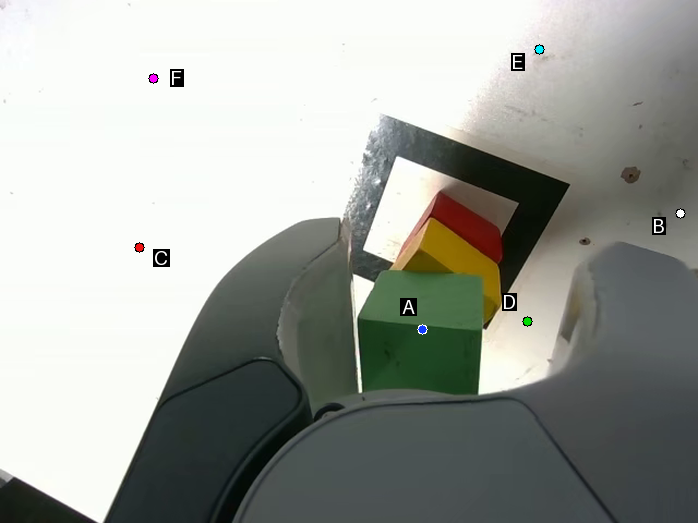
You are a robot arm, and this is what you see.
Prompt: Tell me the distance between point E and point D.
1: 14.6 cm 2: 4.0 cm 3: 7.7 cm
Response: 1: 14.6 cm

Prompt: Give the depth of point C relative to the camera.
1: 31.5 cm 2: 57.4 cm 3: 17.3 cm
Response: 1: 31.5 cm

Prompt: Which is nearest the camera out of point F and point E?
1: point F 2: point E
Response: 2: point E

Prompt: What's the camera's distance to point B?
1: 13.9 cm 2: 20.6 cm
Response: 2: 20.6 cm

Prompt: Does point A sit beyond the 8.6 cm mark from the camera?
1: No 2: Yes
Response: 2: Yes

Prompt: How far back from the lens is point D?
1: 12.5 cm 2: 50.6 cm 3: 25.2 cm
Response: 3: 25.2 cm

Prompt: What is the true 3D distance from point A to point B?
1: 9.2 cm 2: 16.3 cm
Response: 2: 16.3 cm

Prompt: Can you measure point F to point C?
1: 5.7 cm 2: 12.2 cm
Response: 2: 12.2 cm

